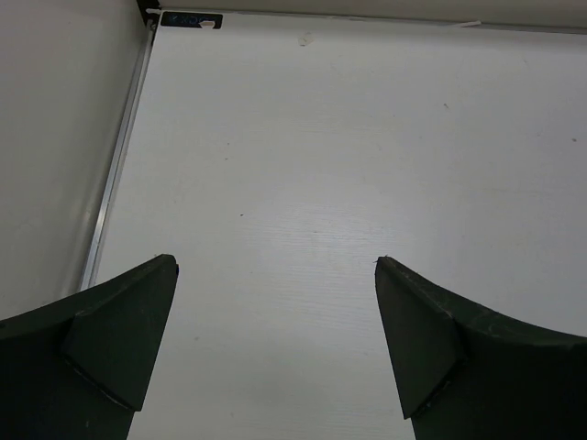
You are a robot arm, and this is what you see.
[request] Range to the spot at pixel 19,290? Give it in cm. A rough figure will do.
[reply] That's 43 cm.
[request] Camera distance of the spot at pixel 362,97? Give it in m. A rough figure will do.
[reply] About 0.59 m from the camera.
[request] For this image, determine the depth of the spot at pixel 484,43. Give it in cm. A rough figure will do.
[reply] The spot at pixel 484,43 sits about 62 cm away.
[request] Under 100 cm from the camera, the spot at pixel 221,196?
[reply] Yes.
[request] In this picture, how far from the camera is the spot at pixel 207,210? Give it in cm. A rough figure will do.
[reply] It's roughly 53 cm from the lens.
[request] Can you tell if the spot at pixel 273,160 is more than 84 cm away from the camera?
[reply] No.
